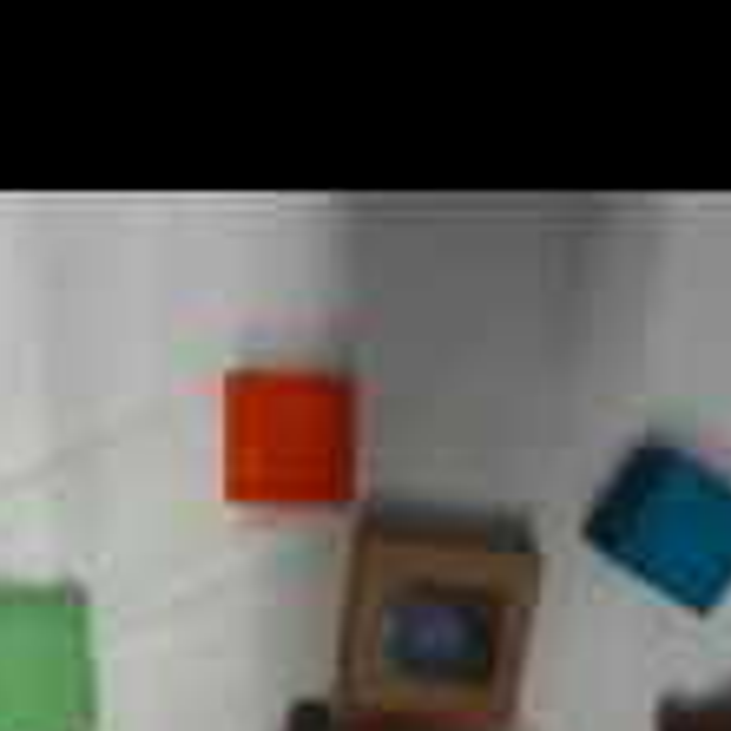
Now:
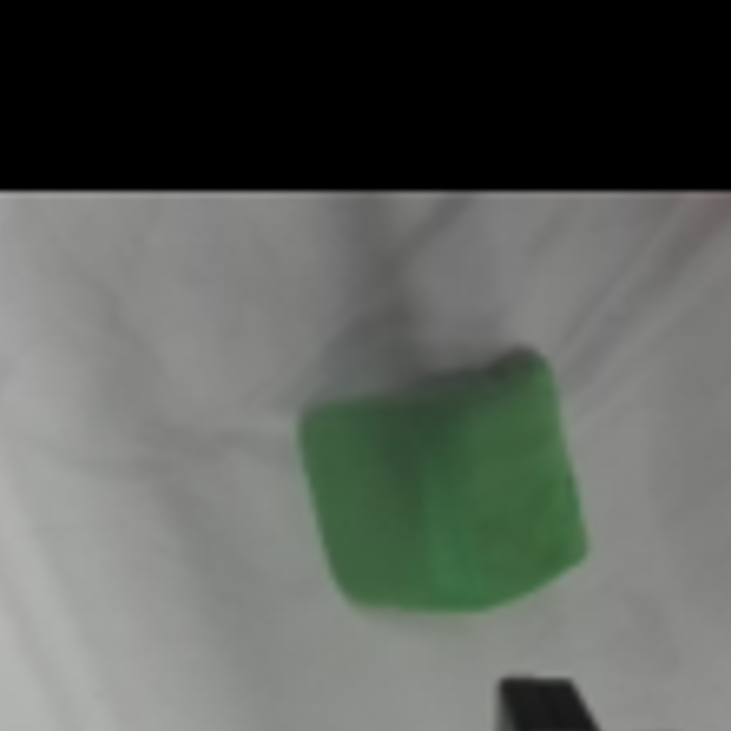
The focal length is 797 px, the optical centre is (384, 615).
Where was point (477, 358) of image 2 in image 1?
[39, 578]
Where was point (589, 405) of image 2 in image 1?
[117, 634]
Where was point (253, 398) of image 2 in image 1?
out of view
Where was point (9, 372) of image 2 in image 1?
out of view
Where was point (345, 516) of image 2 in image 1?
out of view
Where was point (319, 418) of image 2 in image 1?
out of view
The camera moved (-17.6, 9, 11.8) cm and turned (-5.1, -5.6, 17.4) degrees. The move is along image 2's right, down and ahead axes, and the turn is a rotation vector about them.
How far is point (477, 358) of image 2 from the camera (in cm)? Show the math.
Match in image 1: (39, 578)
Lens distortion: small
With the camera's turn undone = (39, 578) rotated by (5.1, 5.6, -17.4) degrees = (120, 600)
Disparity in x = 120 − 477 = -357 px
Pixels from centre = 120 − 384 = -264 px
Depth = (focal length × move right − pixels from centre × move ahead) ÷ disparity = (797 × (-17.6) − (-264) × 11.8) ÷ (-357) = (-14027.2 − (-3115.2)) ÷ (-357) = -10912 ÷ (-357) = 30.6 cm
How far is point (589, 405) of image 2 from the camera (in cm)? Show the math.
Match in image 1: (117, 634)
Lens distortion: small
With the camera's turn undone = (117, 634) rotated by (5.1, 5.6, -17.4) degrees = (207, 630)
Disparity in x = 207 − 589 = -382 px
Pixels from centre = 207 − 384 = -177 px
Depth = (focal length × move right − pixels from centre × move ahead) ÷ disparity = (797 × (-17.6) − (-177) × 11.8) ÷ (-382) = (-14027.2 − (-2088.6)) ÷ (-382) = -11938.6 ÷ (-382) = 31.3 cm
